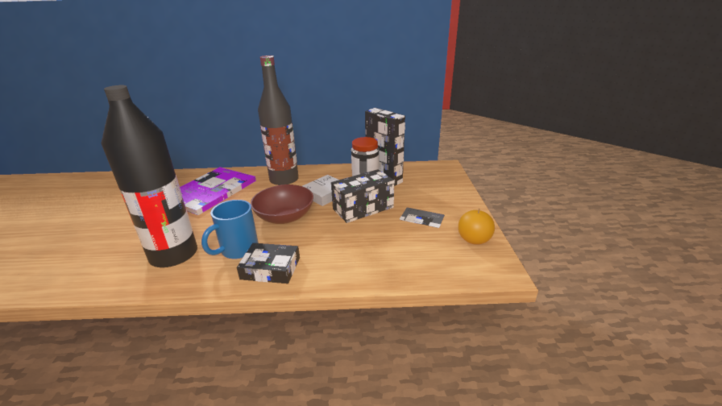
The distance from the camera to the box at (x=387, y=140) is 0.878m.
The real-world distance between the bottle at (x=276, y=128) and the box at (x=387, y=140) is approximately 0.261m.
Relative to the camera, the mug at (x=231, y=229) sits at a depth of 0.664m.
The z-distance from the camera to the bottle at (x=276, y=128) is 0.873m.
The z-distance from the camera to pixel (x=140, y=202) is 0.610m.
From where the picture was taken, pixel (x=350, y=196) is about 0.764m away.
